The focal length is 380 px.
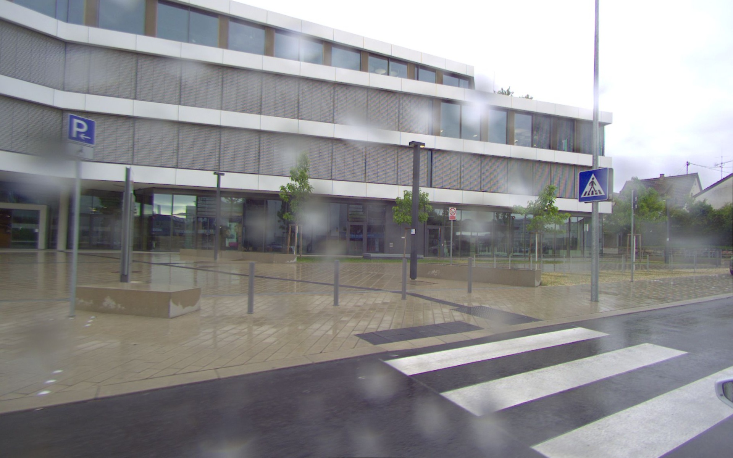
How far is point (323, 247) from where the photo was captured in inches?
1178

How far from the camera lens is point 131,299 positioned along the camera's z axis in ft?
21.1

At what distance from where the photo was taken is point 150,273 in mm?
11708

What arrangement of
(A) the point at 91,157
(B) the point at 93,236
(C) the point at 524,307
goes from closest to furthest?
(A) the point at 91,157
(C) the point at 524,307
(B) the point at 93,236

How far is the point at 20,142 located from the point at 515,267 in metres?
28.3

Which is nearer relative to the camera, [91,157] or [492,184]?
[91,157]

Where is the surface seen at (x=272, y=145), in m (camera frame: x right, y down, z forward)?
(-7.13, -6.09, 27.79)

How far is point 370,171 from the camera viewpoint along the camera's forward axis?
29811 mm

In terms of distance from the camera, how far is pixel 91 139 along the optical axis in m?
6.52

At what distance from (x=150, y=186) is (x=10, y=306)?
2277 cm

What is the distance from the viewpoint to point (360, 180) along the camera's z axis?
29291 mm

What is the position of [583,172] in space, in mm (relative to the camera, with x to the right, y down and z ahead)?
(5288, -1417, 9294)

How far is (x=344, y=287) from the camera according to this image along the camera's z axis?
9.58m

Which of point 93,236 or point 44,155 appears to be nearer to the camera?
point 44,155

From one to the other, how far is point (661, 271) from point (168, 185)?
1154 inches

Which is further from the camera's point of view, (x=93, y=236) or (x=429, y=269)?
(x=93, y=236)

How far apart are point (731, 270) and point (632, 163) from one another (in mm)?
13460

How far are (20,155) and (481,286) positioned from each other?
27177 mm

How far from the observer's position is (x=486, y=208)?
33634mm

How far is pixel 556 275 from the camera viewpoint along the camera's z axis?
533 inches

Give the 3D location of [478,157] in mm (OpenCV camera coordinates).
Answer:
(9518, -6255, 32799)

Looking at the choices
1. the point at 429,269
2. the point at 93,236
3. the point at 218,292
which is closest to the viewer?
the point at 218,292

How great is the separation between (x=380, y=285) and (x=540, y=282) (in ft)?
16.9
